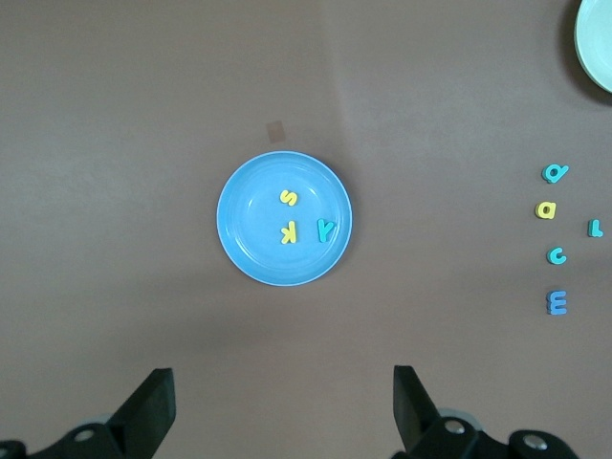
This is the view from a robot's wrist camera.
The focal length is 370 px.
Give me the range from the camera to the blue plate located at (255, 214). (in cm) 55.9 centimetres
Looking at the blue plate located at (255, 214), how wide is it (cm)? 19.7 centimetres
